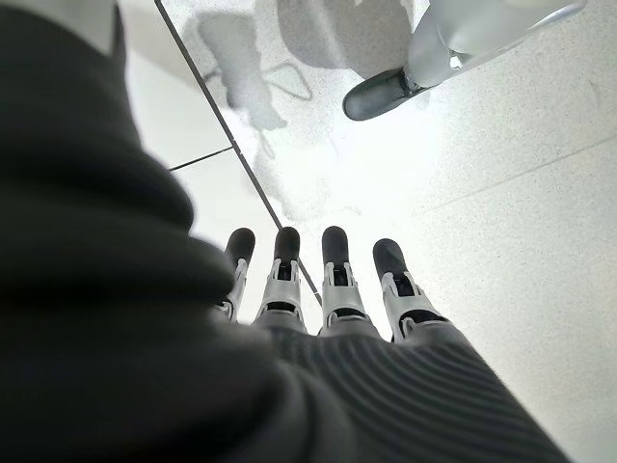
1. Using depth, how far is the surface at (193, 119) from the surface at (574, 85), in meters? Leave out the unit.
0.572
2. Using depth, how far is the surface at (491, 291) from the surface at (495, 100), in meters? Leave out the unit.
0.348
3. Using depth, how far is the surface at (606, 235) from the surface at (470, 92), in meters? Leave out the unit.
0.364
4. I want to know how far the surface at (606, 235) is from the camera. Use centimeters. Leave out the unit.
49.3
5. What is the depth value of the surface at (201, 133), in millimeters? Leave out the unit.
387
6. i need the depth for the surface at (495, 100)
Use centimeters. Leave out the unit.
44.8
